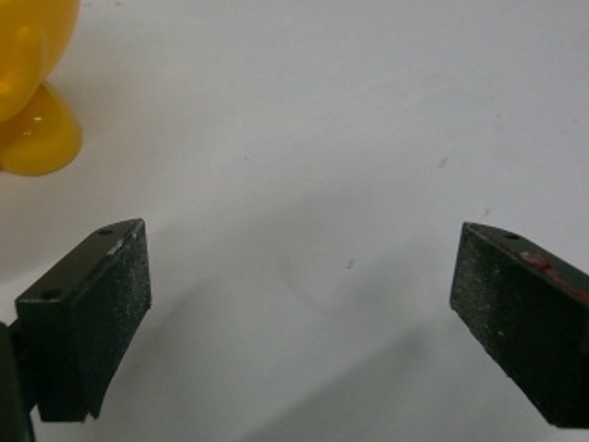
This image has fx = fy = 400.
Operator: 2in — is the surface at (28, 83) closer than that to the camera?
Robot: nope
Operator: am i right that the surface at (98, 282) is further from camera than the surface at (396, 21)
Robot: nope
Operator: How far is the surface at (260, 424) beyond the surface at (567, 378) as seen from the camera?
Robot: Close to 1.0in.
